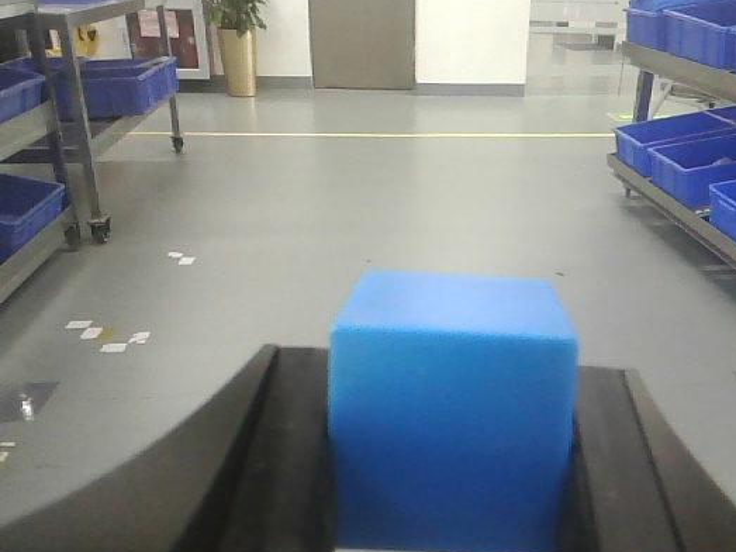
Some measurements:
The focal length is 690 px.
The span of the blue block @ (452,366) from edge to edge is three centimetres.
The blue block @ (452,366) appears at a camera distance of nine centimetres.
